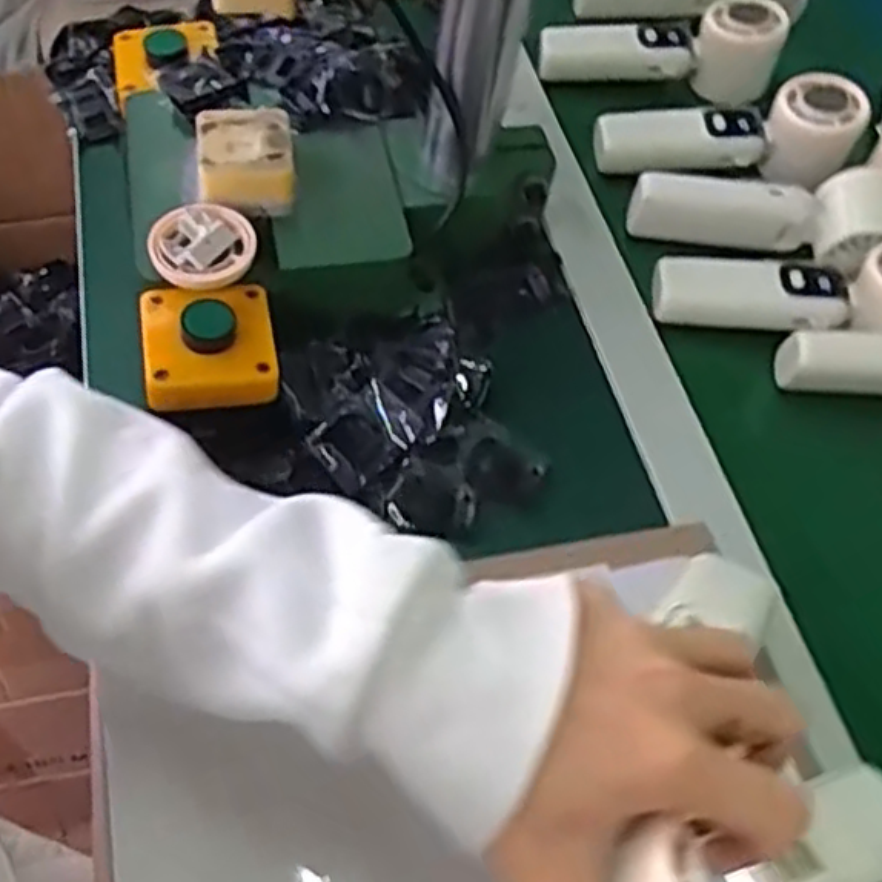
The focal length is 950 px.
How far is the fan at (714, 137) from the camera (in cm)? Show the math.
Endpoints: (594, 126), (869, 126)
Actual size ≈ 18.0 cm
Size in pixels = 869 - 594 = 275 px
Distance = focal length × actual size / size in pixels = 950 × 18.0 / 275 = 62.2 cm
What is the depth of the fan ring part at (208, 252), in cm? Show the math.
Endpoints: (146, 246), (257, 246)
Actual size ≈ 6.0 cm
Size in pixels = 257 - 146 = 111 px
Distance = focal length × actual size / size in pixels = 950 × 6.0 / 111 = 51.4 cm
